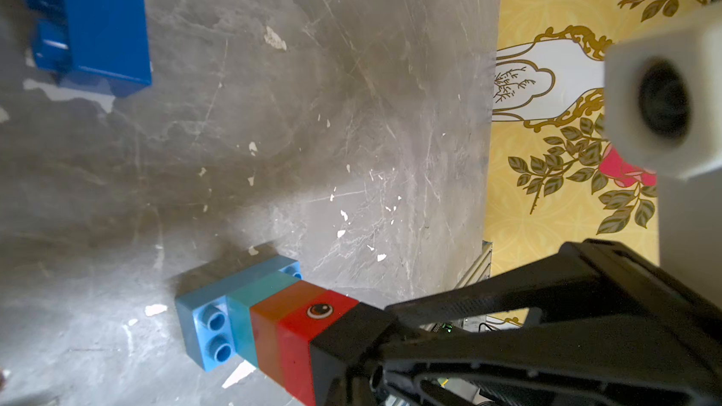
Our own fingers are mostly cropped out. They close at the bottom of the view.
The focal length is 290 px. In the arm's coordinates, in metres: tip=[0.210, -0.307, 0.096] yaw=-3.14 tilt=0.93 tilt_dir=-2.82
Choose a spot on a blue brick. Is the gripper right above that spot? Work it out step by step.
Blue brick: pixel (200, 335)
Spot straight below the gripper: (287, 360)
Gap right in the picture ~ -0.012 m
Gap up in the picture ~ -0.001 m
Picture right, in the arm's axes = (cos(yaw), sin(yaw)) = (cos(-3.14), sin(-3.14)) = (-1.000, -0.002)
Picture up, in the arm's axes = (-sin(yaw), cos(yaw)) = (0.002, -1.000)
Move = gap right * picture right + gap up * picture up = -0.012 * (-1.000, -0.002) + (-0.001) * (0.002, -1.000) = (0.012, 0.001) m
New position = tip + move = (0.210, -0.307) + (0.012, 0.001) = (0.222, -0.306) m
Length of the move = sqrt(0.012**2 + 0.001**2) = 0.012 m
Lined up (within 0.02 m)? 0.012 < 0.02, so yes
